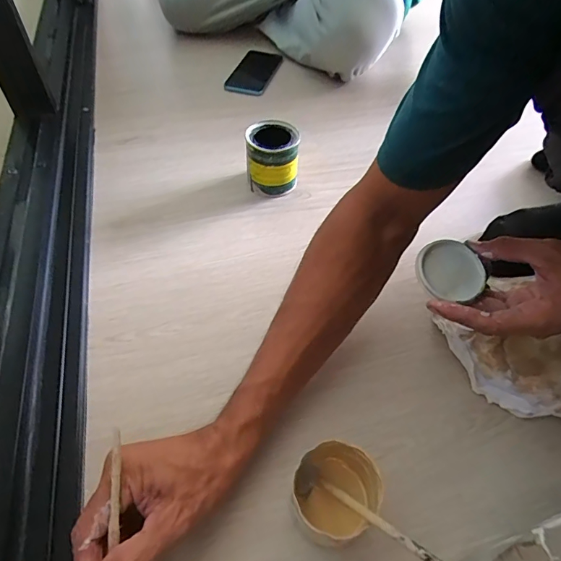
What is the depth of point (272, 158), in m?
0.547
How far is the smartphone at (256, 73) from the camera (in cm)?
81.2
